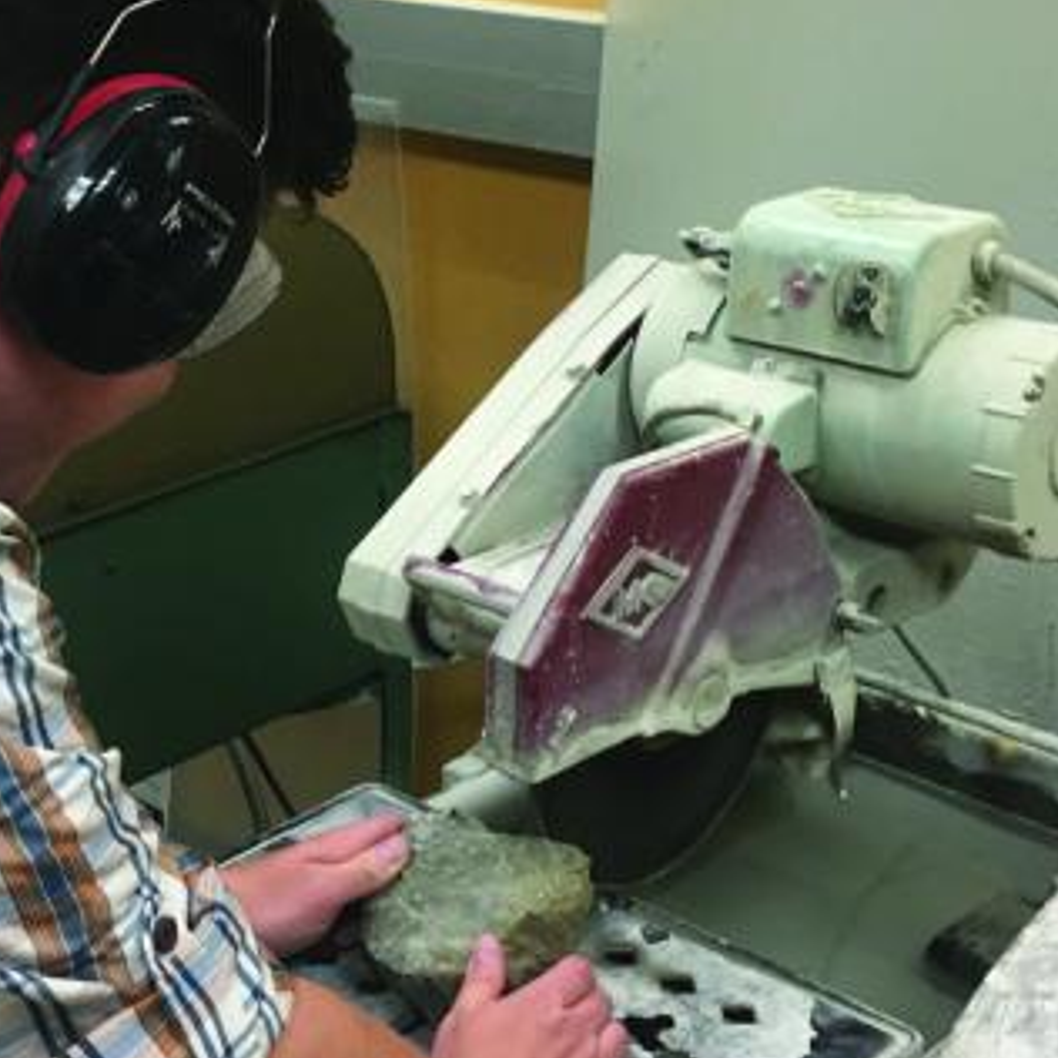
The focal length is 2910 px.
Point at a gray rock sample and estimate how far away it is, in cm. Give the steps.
Location: (477, 905)
Edges: (366, 939), (587, 872)
Apparent size = √((587 − 366)² + (939 − 872)²) = 231 px
Actual size ≈ 12.7 cm
Depth = focal length × actual size / apparent size = 2910 × 12.7 / 231 = 160.0 cm
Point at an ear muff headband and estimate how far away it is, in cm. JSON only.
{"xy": [138, 179], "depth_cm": 140.8}
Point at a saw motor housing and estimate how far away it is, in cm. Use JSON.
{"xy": [738, 477], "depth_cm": 157.4}
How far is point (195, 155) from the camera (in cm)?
143.1
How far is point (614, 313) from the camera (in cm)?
175.2
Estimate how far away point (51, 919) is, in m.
1.300
